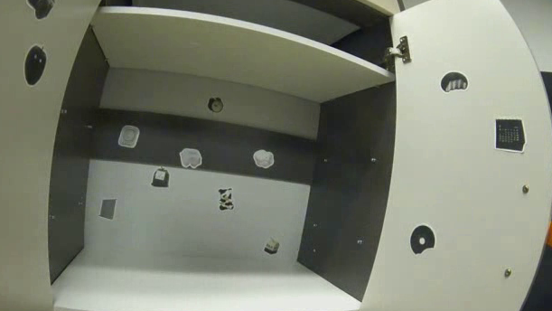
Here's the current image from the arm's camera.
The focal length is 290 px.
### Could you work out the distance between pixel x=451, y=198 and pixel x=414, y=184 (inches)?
Around 2.7 inches.

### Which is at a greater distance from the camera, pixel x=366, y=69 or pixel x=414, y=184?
Pixel x=366, y=69 lies farther out.

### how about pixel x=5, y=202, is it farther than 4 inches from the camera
yep

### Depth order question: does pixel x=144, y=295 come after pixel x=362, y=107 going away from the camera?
nope

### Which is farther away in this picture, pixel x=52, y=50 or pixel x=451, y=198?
Pixel x=451, y=198 sits farther back.

